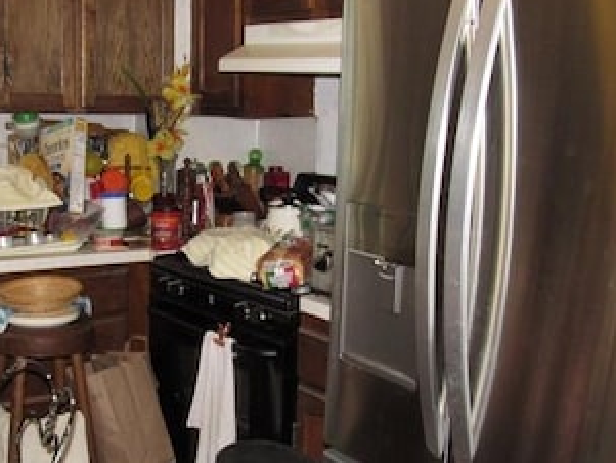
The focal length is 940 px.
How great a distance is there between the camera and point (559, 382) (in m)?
1.52

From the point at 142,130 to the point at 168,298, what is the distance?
946 mm

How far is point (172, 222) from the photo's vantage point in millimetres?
3196

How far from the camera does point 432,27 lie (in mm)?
1715

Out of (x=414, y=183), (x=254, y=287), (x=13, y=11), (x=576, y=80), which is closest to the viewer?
(x=576, y=80)

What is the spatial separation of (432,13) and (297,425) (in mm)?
1266

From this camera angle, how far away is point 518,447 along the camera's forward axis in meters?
1.59

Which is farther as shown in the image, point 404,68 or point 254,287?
point 254,287

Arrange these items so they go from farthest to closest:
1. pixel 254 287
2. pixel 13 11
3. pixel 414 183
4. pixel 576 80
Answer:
pixel 13 11
pixel 254 287
pixel 414 183
pixel 576 80

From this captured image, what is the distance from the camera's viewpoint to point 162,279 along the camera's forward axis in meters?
3.07

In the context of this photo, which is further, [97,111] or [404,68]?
[97,111]

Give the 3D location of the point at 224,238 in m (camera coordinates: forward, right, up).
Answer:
(2.87, -0.26, -0.02)

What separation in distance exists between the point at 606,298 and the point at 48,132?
2.52 m

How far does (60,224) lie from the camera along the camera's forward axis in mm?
3322

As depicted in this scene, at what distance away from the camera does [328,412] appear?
80.5 inches

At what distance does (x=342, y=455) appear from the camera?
2005 millimetres

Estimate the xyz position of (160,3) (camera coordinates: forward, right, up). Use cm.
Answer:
(353, -55, 85)

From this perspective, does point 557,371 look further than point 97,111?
No

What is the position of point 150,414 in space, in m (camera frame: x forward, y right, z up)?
(2.85, -0.49, -0.56)

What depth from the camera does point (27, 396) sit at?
295 centimetres

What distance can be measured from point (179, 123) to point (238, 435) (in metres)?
1.33

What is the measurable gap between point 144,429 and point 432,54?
1603mm

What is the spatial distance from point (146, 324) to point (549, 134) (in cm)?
197
